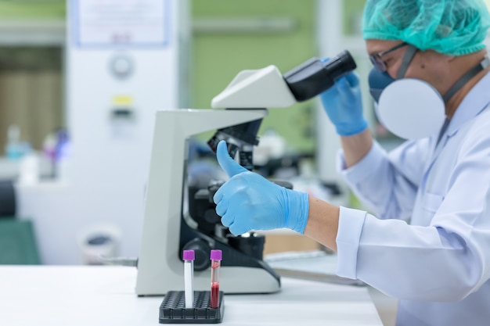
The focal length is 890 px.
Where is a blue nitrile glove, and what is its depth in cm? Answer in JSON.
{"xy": [256, 200], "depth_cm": 121.0}
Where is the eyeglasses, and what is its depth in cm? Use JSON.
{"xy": [380, 55], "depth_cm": 144.6}
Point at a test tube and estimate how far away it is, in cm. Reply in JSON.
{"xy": [215, 277], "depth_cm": 128.1}
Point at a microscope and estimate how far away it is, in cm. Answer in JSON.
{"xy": [196, 205], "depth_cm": 140.8}
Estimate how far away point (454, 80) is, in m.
1.404
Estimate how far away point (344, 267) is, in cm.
121.6
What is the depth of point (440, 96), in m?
1.392
